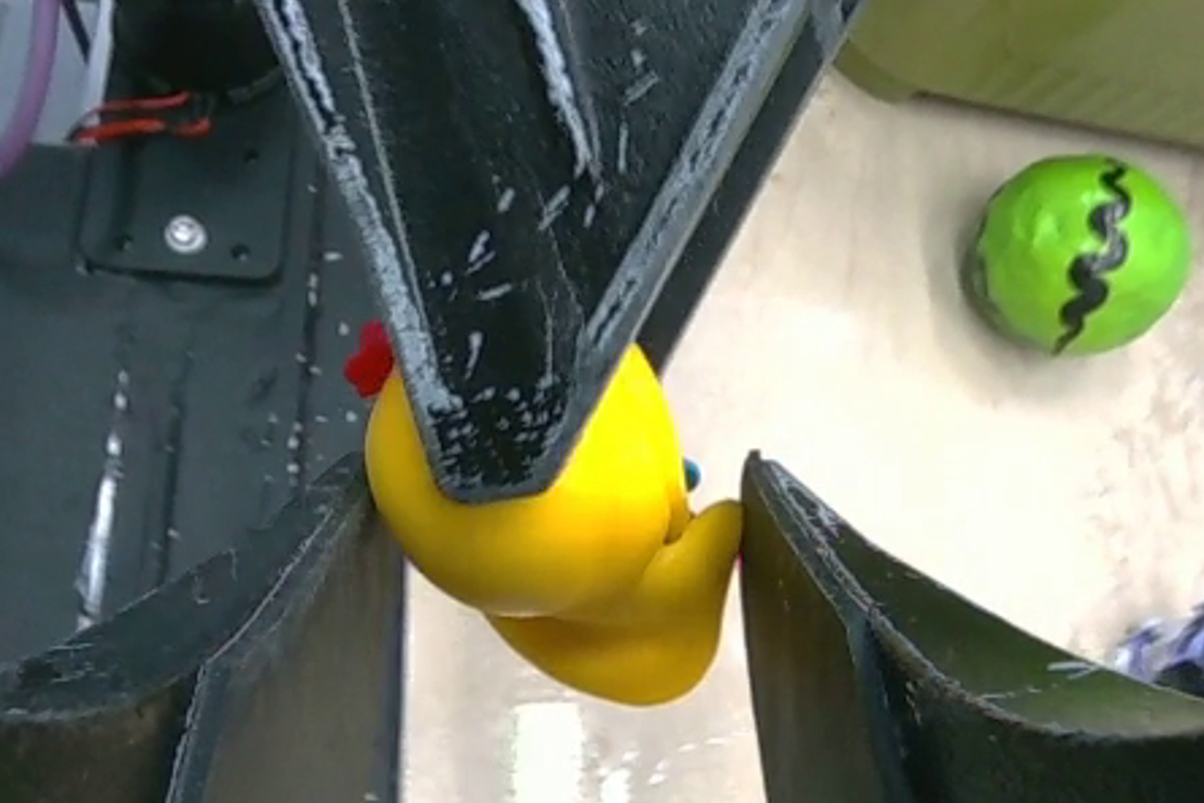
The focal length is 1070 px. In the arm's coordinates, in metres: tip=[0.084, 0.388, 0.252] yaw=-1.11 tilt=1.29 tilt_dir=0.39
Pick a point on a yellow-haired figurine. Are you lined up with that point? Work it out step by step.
Yellow-haired figurine: pixel (599, 577)
Going straight down, the gripper lands at: (566, 479)
Gap right in the image ≈ -0.001 m
Gap up in the image ≈ -0.017 m
Image right, in the arm's axes = (cos(yaw), sin(yaw)) = (cos(-1.11), sin(-1.11)) = (0.445, -0.896)
Image up, in the arm's axes = (-sin(yaw), cos(yaw)) = (0.896, 0.445)
Move = gap right · image right + gap up · image up = -0.001 · (0.445, -0.896) + (-0.017) · (0.896, 0.445) = (-0.016, -0.007) m
New position = tip + move = (0.084, 0.388) + (-0.016, -0.007) = (0.068, 0.381) m
Distance to move = √((-0.016)² + (-0.007)²) = 0.017 m
Lined up (within 0.02 m)? 0.017 < 0.02, so yes
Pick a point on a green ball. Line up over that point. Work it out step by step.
Green ball: pixel (1080, 255)
Going straight down, the gripper lands at: (566, 479)
Gap right in the image ≈ 0.240 m
Gap up in the image ≈ 0.150 m
Image right, in the arm's axes = (cos(yaw), sin(yaw)) = (cos(-1.11), sin(-1.11)) = (0.445, -0.896)
Image up, in the arm's axes = (-sin(yaw), cos(yaw)) = (0.896, 0.445)
Move = gap right · image right + gap up · image up = 0.240 · (0.445, -0.896) + 0.150 · (0.896, 0.445) = (0.241, -0.148) m
New position = tip + move = (0.084, 0.388) + (0.241, -0.148) = (0.325, 0.240) m
Distance to move = √(0.241² + (-0.148)²) = 0.283 m
Lined up already (within 0.02 m)? 0.283 ≥ 0.02, so no
